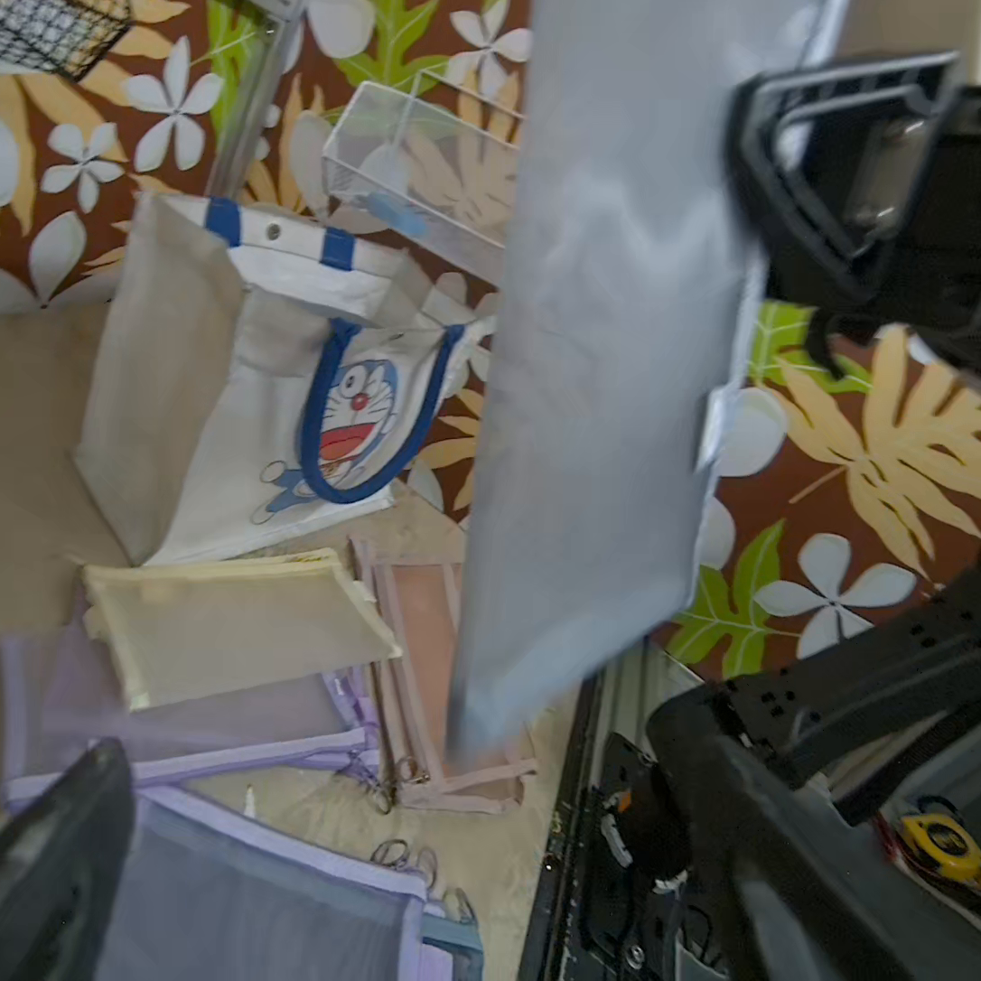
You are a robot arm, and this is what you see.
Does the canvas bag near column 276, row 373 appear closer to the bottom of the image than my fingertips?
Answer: No.
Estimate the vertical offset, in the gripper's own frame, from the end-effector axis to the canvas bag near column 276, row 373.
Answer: Shift 7.4 centimetres down.
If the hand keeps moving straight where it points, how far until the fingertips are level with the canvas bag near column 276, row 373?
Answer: 34.4 centimetres along the approach axis.
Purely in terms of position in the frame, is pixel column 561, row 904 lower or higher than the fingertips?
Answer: Pixel column 561, row 904 is lower in the frame.
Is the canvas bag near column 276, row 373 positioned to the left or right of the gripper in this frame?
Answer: From what I can see, left.
